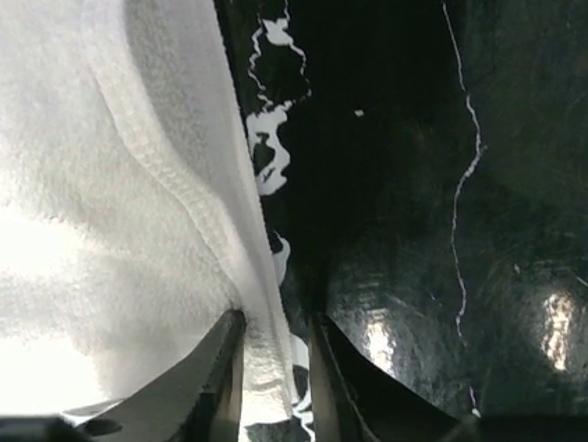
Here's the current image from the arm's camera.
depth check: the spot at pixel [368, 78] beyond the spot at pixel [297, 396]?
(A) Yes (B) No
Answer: (B) No
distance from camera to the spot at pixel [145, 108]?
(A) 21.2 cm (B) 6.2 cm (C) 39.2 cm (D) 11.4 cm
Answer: (D) 11.4 cm
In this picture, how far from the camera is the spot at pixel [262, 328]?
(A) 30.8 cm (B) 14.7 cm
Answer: (B) 14.7 cm
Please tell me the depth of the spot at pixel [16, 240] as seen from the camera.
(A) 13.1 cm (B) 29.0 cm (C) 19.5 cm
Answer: (A) 13.1 cm
